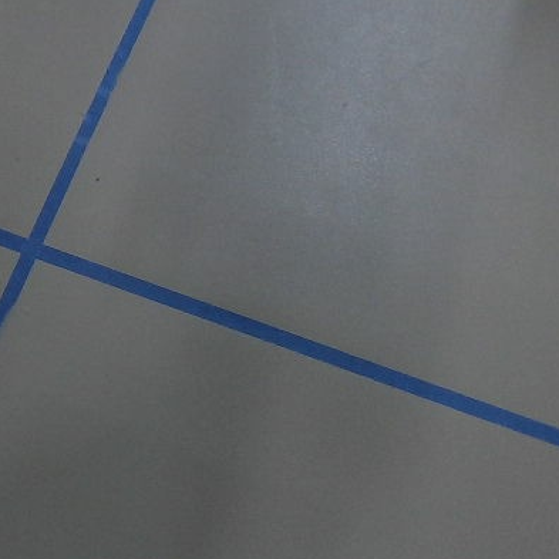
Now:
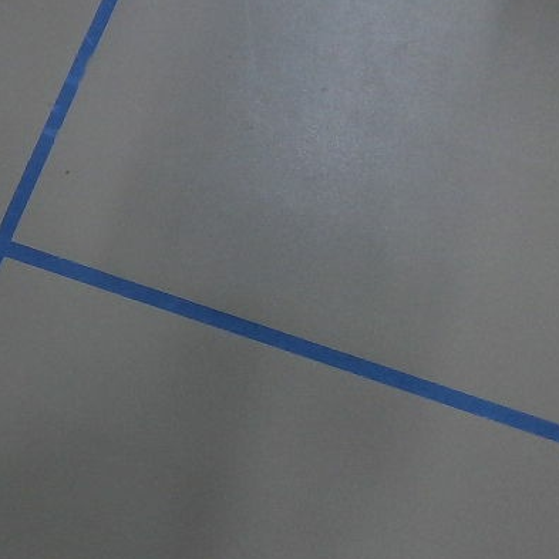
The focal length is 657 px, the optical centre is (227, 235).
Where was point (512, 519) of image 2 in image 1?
[522, 523]
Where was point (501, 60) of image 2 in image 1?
[516, 79]
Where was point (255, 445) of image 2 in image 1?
[274, 446]
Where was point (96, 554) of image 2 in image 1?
[119, 547]
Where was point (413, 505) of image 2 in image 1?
[426, 507]
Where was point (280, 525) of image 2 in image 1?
[297, 523]
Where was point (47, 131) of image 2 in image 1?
[79, 140]
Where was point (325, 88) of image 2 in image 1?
[345, 104]
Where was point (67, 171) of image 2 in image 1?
[97, 178]
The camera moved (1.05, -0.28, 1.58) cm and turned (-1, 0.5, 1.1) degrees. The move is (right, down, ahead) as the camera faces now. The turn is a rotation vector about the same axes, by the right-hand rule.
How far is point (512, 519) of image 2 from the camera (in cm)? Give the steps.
Match in image 1: (522, 523)
Lens distortion: small
With the camera's turn undone = (522, 523) rotated by (1, -0.5, -1.1) degrees = (518, 503)
Parallax in y = 503 - 519 = -16 px
Pixels from centre = 503 - 235 = 268 px
Depth = (focal length * move down - pixels from centre * move ahead) / parallax = (657 * (-0.28) - 268 * 1.58) / (-16) = (-183.96 - 423.44) / (-16) = -607.4 / (-16) = 38.0 cm
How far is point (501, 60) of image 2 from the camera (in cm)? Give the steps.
Match in image 1: (516, 79)
Lens distortion: small
With the camera's turn undone = (516, 79) rotated by (1, -0.5, -1.1) degrees = (507, 62)
Parallax in x = 507 - 501 = 6 px, too small to triangulate
Depth ~ 44.0 cm
